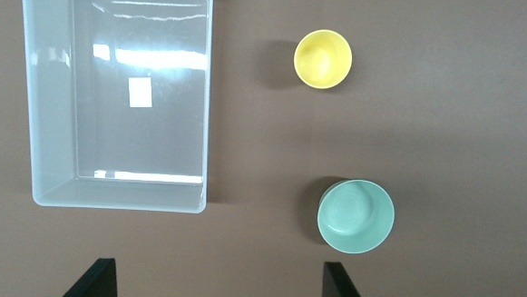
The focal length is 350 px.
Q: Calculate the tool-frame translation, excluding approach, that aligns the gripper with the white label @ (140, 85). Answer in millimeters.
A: left by 152 mm, then up by 126 mm
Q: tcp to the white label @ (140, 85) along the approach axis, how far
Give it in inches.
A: 15.8 in
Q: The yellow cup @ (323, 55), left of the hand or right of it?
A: right
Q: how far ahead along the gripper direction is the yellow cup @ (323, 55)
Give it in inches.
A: 15.5 in
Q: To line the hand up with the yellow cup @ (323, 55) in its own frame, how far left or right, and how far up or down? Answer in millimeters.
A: right by 134 mm, then up by 171 mm
